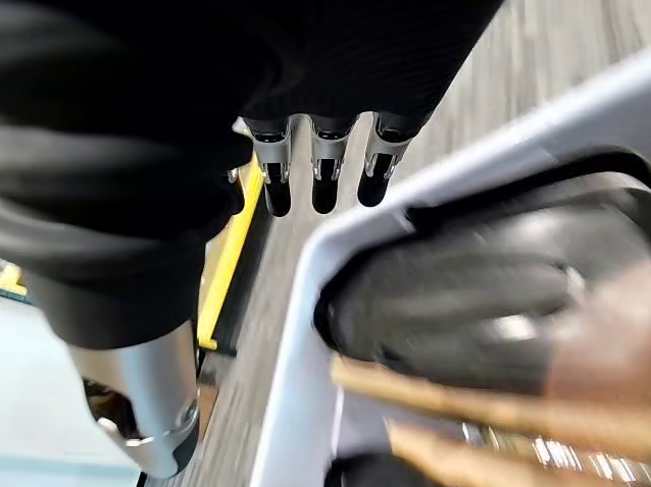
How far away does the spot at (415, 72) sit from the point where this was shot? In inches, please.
3.1 inches.
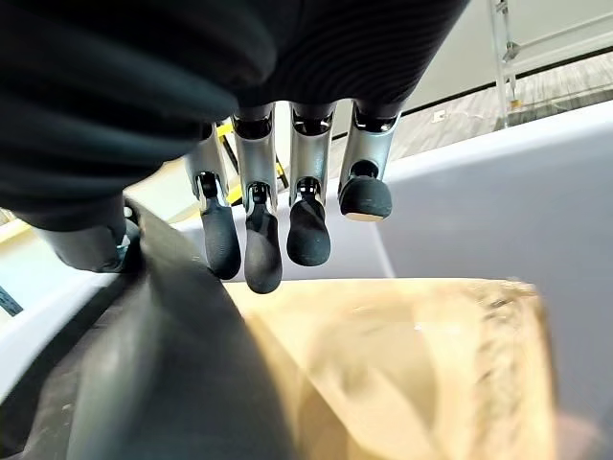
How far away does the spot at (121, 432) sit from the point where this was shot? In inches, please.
3.0 inches.
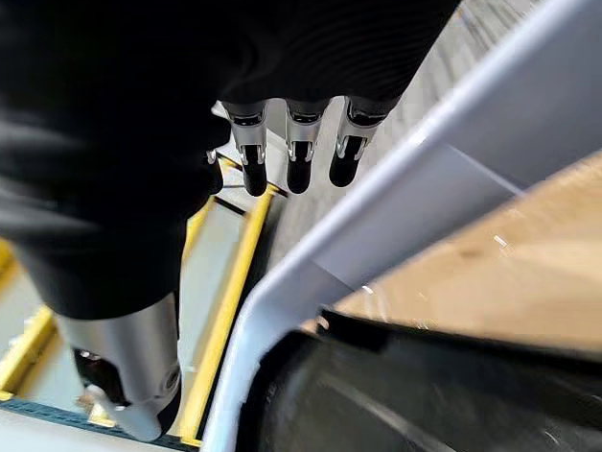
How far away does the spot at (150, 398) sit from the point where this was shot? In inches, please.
3.0 inches.
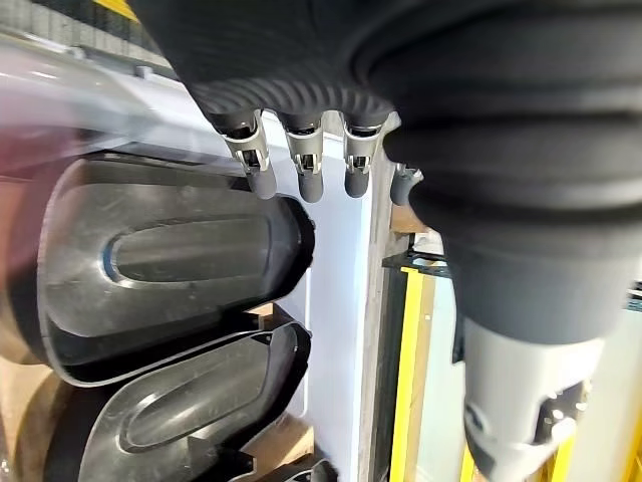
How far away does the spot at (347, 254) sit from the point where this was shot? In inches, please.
18.6 inches.
